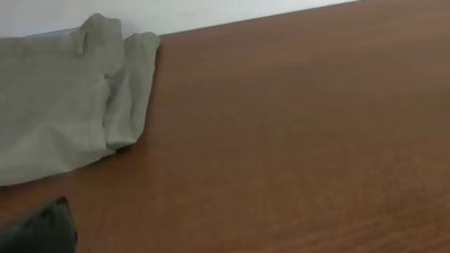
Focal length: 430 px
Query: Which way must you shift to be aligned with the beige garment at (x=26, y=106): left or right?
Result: left
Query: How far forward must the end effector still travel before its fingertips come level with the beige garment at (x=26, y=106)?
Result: approx. 29.6 centimetres
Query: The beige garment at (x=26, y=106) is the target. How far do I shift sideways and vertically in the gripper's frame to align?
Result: 26.1 centimetres left; 15.4 centimetres down
